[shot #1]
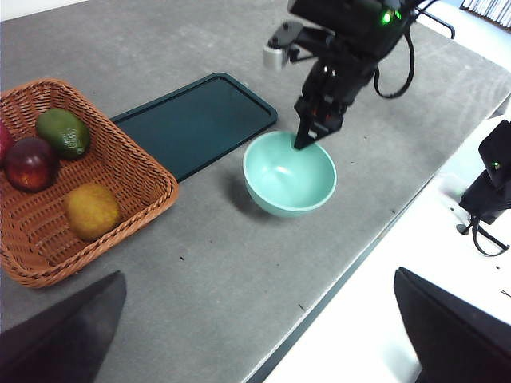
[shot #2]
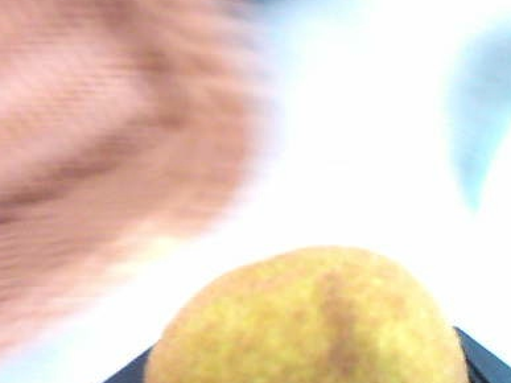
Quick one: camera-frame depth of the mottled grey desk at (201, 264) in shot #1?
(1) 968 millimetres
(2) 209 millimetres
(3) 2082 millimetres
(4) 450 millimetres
(4)
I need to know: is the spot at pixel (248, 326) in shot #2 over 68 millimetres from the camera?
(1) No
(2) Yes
(2)
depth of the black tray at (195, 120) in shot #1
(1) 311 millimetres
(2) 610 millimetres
(2)
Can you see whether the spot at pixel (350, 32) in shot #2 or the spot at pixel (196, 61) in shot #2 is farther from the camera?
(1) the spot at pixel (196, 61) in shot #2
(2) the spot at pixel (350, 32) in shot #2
(2)
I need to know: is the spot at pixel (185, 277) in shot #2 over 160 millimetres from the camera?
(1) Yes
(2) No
(1)
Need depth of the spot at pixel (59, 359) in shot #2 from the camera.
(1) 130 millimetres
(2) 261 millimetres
(2)
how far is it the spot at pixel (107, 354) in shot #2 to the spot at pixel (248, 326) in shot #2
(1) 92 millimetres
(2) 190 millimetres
(2)
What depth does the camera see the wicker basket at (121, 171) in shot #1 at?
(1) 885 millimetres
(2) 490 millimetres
(2)
